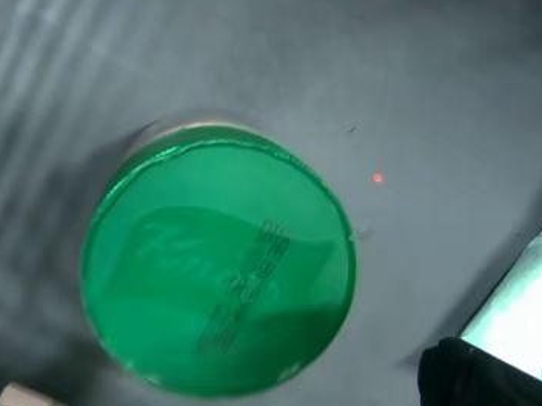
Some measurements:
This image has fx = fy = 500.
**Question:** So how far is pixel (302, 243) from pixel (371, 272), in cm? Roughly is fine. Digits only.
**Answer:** 11

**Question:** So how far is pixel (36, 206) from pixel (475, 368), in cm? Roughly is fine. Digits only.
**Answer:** 16

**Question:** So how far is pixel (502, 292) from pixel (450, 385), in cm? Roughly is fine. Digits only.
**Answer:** 15

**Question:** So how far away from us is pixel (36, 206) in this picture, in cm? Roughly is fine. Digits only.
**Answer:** 19

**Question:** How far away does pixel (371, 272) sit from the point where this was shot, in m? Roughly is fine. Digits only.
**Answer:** 0.22

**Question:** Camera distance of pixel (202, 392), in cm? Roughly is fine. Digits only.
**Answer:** 12

